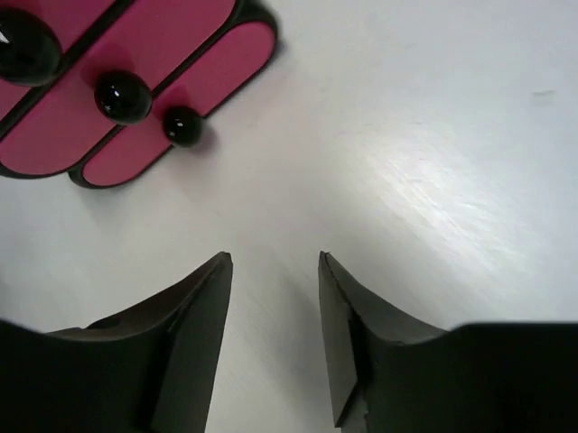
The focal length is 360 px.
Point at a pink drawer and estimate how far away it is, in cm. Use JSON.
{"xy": [237, 56], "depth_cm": 23.7}
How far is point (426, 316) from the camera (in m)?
0.230
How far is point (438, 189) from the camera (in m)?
0.229
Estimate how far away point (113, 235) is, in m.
0.316
